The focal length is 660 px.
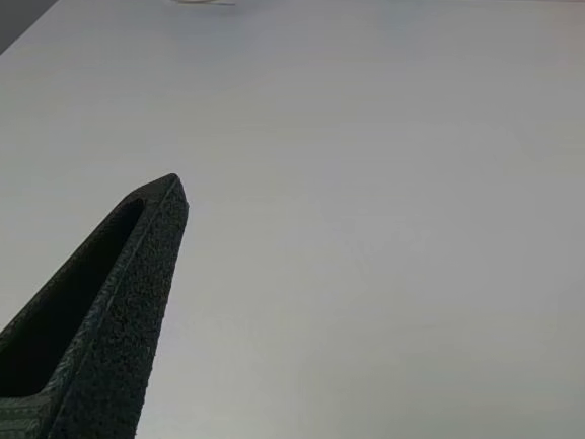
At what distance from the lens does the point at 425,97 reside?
1.306 feet

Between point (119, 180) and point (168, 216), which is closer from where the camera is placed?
point (168, 216)

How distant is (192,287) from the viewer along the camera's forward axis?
0.982 feet

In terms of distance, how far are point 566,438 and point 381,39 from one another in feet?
1.044

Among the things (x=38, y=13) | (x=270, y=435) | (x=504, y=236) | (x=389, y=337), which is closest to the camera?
(x=270, y=435)

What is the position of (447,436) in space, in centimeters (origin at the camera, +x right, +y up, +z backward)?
(5.6, -7.8, -23.0)

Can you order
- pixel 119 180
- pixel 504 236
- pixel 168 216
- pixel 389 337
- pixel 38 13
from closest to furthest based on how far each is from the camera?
pixel 168 216 → pixel 389 337 → pixel 504 236 → pixel 119 180 → pixel 38 13

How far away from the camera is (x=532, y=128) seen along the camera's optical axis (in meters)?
0.364

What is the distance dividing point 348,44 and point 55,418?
16.31 inches

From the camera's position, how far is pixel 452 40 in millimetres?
454

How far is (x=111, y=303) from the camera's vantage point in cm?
9.3

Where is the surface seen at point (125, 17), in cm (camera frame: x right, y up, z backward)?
(-12.3, 15.2, -51.6)

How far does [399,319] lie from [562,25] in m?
0.306

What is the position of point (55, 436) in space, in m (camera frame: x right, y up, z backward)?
(-0.026, -0.024, -0.077)

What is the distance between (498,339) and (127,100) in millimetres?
276

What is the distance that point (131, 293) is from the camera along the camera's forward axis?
0.100 metres

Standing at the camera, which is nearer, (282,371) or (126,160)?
(282,371)

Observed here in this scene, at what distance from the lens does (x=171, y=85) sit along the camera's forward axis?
0.433 metres

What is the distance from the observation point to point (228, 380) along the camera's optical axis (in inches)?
10.23

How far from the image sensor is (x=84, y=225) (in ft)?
1.111

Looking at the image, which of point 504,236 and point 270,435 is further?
point 504,236

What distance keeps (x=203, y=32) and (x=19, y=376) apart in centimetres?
43.3

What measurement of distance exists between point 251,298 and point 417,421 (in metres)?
0.091
